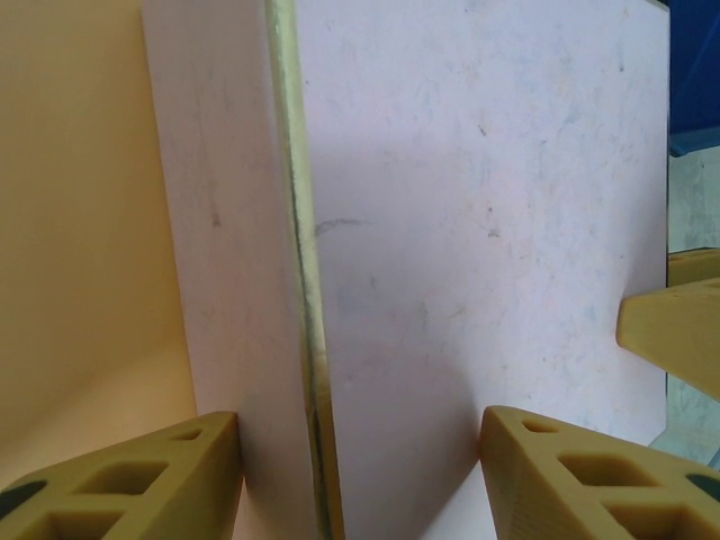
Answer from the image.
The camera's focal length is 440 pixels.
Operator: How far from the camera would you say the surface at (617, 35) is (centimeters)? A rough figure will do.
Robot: about 12 cm
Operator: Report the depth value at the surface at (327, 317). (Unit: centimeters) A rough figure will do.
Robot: about 7 cm
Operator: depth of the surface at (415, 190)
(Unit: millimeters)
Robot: about 77 mm
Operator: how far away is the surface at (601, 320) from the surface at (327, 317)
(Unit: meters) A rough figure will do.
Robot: about 0.10 m
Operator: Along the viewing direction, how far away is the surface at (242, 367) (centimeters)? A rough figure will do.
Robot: about 8 cm
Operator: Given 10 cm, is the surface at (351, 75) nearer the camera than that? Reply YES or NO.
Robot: YES
